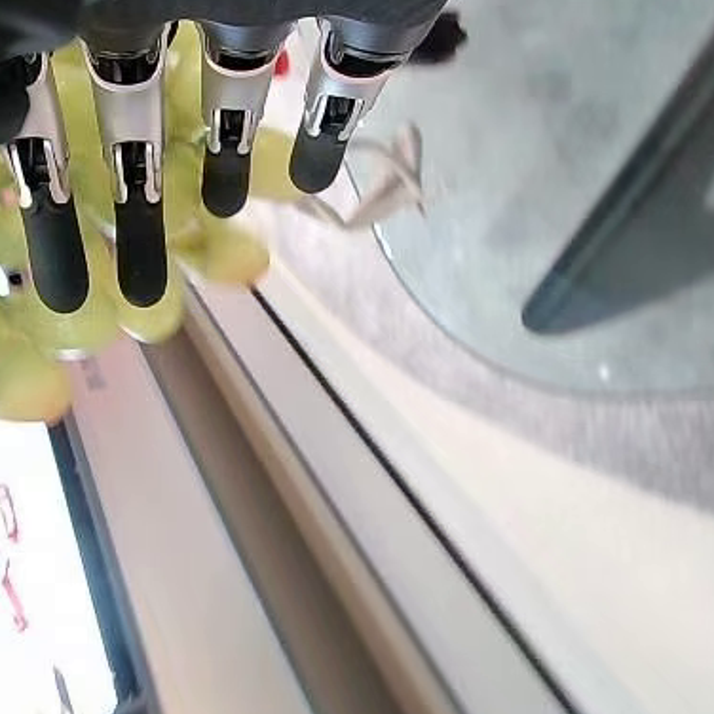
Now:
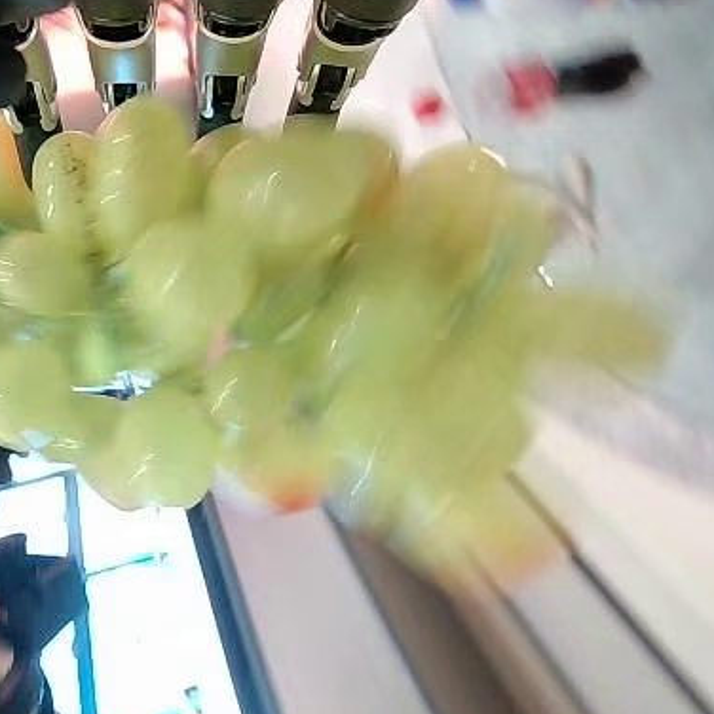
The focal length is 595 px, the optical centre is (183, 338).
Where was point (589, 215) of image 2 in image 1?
[416, 176]
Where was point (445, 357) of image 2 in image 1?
moved
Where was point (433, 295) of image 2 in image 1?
moved
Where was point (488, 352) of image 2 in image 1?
moved
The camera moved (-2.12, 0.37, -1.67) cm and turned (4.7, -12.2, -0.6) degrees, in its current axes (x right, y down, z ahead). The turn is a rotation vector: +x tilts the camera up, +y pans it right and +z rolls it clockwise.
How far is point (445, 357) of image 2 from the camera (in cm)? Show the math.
Same point in image 1: it moved, so can't triangulate
Depth ≈ 8.3 cm
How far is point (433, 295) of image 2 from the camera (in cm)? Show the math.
Same point in image 1: it moved, so can't triangulate
Depth ≈ 8.7 cm
